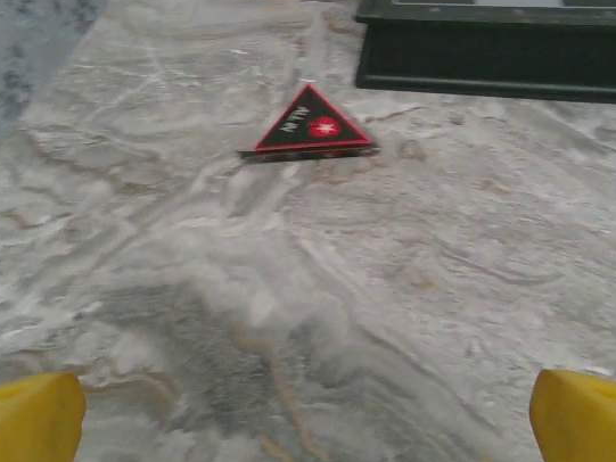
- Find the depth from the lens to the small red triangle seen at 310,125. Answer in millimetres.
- 232 mm
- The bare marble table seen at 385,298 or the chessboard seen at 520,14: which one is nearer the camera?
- the bare marble table
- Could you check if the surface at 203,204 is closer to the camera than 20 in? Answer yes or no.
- yes
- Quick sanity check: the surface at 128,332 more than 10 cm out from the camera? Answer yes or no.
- yes
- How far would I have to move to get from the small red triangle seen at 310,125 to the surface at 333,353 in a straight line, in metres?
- 0.119 m
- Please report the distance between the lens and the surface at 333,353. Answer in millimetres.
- 169 mm
